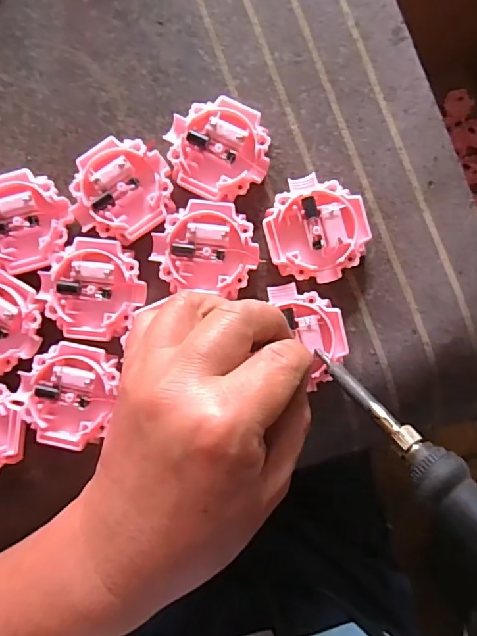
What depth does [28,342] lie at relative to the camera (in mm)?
260

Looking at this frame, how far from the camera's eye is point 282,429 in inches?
8.17

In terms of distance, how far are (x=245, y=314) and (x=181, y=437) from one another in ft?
0.19

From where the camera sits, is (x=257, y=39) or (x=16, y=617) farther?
(x=257, y=39)

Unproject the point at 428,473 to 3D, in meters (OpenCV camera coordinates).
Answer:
(0.074, 0.060, 0.183)

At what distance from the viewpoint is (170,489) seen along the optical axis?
17.5cm

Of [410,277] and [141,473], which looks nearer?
[141,473]

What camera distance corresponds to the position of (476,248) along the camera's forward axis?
0.25 meters

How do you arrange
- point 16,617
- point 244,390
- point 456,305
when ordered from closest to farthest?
1. point 244,390
2. point 16,617
3. point 456,305

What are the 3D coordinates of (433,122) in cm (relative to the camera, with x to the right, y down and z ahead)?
(10.7, -10.7, 25.3)

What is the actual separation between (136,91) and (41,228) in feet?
0.31

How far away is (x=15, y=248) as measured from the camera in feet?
0.85

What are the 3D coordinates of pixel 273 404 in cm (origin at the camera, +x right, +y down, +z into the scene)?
(1.4, 3.3, 18.3)

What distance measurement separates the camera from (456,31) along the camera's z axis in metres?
0.89

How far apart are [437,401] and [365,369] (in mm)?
52

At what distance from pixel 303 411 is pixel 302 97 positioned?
170 millimetres

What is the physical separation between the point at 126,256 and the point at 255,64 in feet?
0.43

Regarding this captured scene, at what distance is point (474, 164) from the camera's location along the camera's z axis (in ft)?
2.85

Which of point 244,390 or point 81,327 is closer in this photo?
point 244,390

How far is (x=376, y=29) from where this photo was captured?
0.844 ft

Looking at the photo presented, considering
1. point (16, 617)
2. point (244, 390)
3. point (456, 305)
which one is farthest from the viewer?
point (456, 305)

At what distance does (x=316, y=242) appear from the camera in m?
0.24

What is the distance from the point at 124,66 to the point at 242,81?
0.07m
